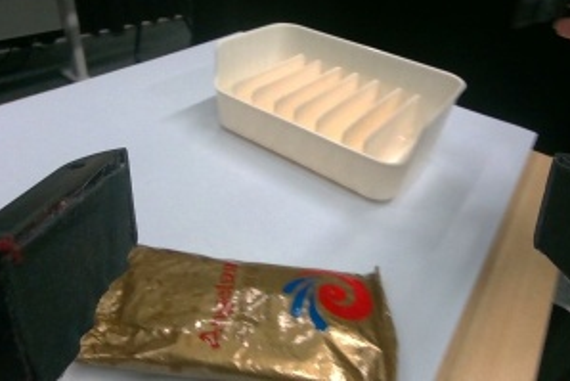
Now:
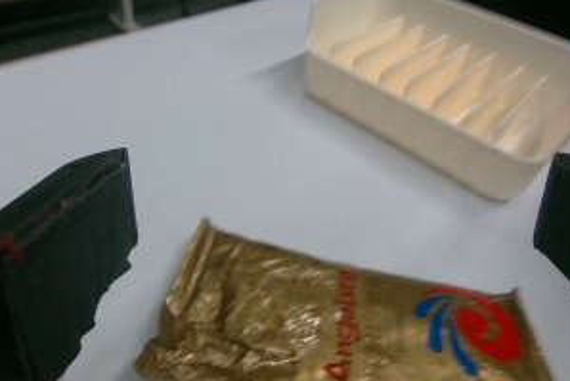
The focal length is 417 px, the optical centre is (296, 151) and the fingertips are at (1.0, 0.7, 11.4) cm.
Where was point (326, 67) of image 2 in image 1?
[232, 102]
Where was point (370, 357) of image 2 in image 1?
[238, 324]
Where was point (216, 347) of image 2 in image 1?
[115, 330]
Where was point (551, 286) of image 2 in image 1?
[417, 266]
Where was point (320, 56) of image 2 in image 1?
[226, 92]
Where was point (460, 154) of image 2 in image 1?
[342, 164]
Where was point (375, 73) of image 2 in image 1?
[271, 103]
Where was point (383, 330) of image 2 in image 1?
[253, 304]
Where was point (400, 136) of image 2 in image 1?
[296, 155]
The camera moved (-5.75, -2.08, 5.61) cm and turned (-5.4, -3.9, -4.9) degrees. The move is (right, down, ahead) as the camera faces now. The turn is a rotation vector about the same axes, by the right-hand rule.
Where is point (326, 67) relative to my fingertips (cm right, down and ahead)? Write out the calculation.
Same point in image 1: (232, 102)
Lens distortion: small
Corrected for the turn = (232, 102) rotated by (5.4, 3.9, 4.9) degrees = (266, 58)
Shift in x = 266 − 326 = -60 px
Pixels from centre = 266 − 296 = -30 px
Depth = (focal length × move right − pixels from centre × move ahead) / shift = (417 × (-5.75) − (-30) × 5.61) / (-60) = (-2397.75 − (-168.3)) / (-60) = -2229.45 / (-60) = 37.2 cm
Right of the camera = (x − centre x) × depth / focal length = (326 − 296) × 37.2 / 417 = 2.7 cm
Down from the camera = (y − centre y) × depth / focal length = (67 − 151) × 37.2 / 417 = -7.5 cm
Offset = (right, down, depth) − fingertips = (2.7, -7.5, 37.2) − (1.0, 0.7, 11.4) = (1.7, -8.2, 25.8) cm
Between the fingers? no
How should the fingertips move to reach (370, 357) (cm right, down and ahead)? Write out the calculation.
Same point in image 1: (238, 324)
Lens distortion: small
Corrected for the turn = (238, 324) rotated by (5.4, 3.9, 4.9) degrees = (256, 274)
Shift in x = 256 − 370 = -114 px
Pixels from centre = 256 − 296 = -40 px
Depth = (focal length × move right − pixels from centre × move ahead) / shift = (417 × (-5.75) − (-40) × 5.61) / (-114) = (-2397.75 − (-224.4)) / (-114) = -2173.35 / (-114) = 19.1 cm
Right of the camera = (x − centre x) × depth / focal length = (370 − 296) × 19.1 / 417 = 3.4 cm
Down from the camera = (y − centre y) × depth / focal length = (357 − 151) × 19.1 / 417 = 9.4 cm
Offset = (right, down, depth) − fingertips = (3.4, 9.4, 19.1) − (1.0, 0.7, 11.4) = (2.4, 8.7, 7.7) cm
Between the fingers? no
